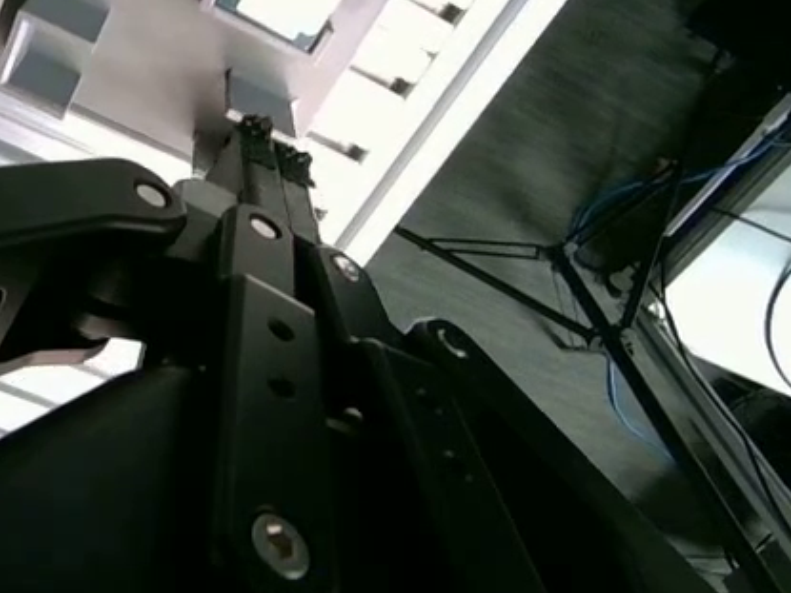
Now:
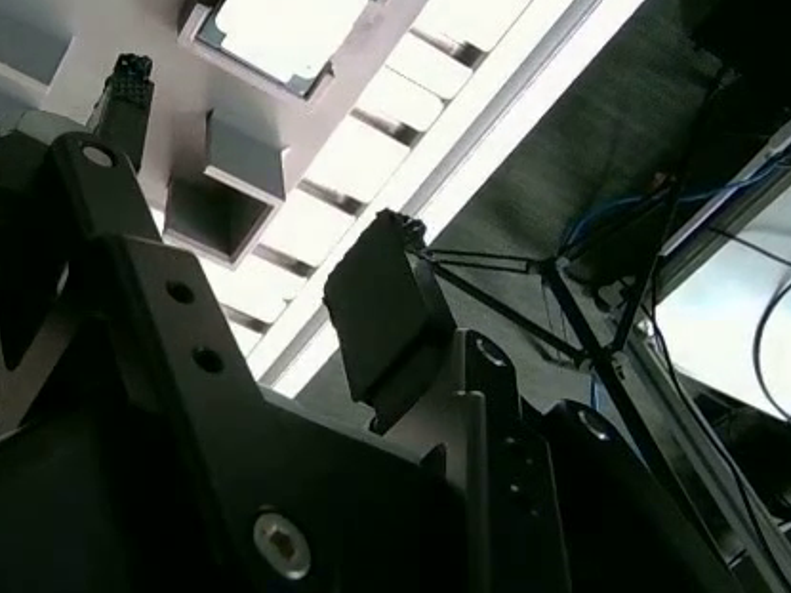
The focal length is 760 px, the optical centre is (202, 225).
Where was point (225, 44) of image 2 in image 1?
[240, 8]
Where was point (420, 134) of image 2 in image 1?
[411, 85]
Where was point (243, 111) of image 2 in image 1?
[255, 67]
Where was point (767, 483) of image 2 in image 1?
[789, 466]
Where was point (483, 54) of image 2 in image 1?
[462, 12]
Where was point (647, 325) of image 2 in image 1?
[658, 307]
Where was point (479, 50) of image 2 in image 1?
[458, 8]
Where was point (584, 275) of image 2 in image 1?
[595, 262]
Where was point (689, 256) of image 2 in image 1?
[695, 238]
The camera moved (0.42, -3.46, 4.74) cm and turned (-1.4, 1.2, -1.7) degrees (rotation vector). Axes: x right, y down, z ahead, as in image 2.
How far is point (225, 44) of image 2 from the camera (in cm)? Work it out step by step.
Match in image 1: (240, 8)
Lens distortion: small
Without the rotation = (240, 8) rotated by (1.4, -1.2, 1.7) degrees = (231, -11)
Parallax in y = -11 - 44 = -55 px
Pixels from centre = -11 - 225 = -236 px
Depth = (focal length * move down - pixels from centre * move ahead) / parallax = (760 * (-3.46) - (-236) * 4.74) / (-55) = (-2629.6 - (-1118.64)) / (-55) = -1510.96 / (-55) = 27.5 cm
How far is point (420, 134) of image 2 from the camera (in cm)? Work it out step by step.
Match in image 1: (411, 85)
Lens distortion: small
Without the rotation = (411, 85) rotated by (1.4, -1.2, 1.7) degrees = (399, 73)
Parallax in y = 73 - 134 = -61 px
Pixels from centre = 73 - 225 = -152 px
Depth = (focal length * move down - pixels from centre * move ahead) / parallax = (760 * (-3.46) - (-152) * 4.74) / (-61) = (-2629.6 - (-720.48)) / (-61) = -1909.12 / (-61) = 31.3 cm
